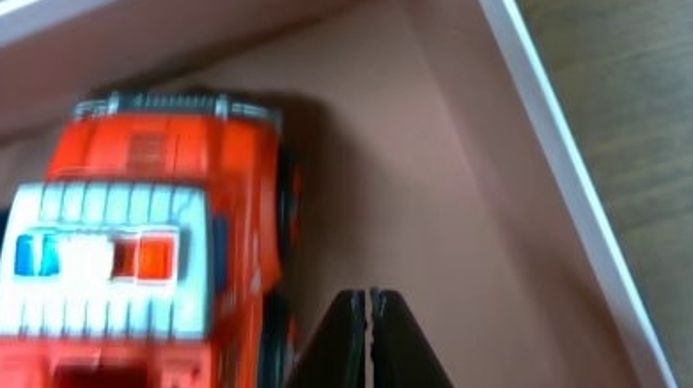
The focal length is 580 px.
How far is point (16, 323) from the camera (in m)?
0.111
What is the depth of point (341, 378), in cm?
6.5
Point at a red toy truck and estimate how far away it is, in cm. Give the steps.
Pixel: (144, 328)
Opposite edges: (1, 259), (282, 269)
Apparent size = √((282 - 1)² + (269 - 259)²) = 281 px
Physical size ≈ 5.9 cm
Distance = focal length × physical size / apparent size = 580 × 5.9 / 281 = 12.2 cm
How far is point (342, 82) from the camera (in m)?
0.184
